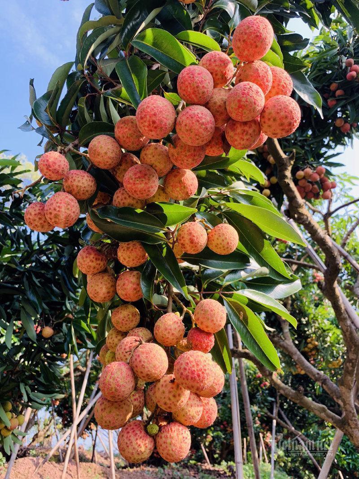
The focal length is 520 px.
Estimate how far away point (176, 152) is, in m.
0.398
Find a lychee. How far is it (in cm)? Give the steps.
Location: (252, 38)
Edges: (241, 61), (263, 16)
Apparent size = sqrt((263 - 241)^2 + (61 - 16)^2) = 50 px
Physical size: about 3.8 cm
Depth = focal length * physical size / apparent size = 520 * 3.8 / 50 = 39.5 cm
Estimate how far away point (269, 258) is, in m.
0.459
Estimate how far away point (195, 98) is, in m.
0.383
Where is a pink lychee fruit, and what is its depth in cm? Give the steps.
Location: (155, 116)
Edges: (153, 94), (157, 138)
Apparent size = sqrt((157 - 153)^2 + (138 - 94)^2) = 44 px
Physical size: about 3.3 cm
Depth = focal length * physical size / apparent size = 520 * 3.3 / 44 = 39.0 cm
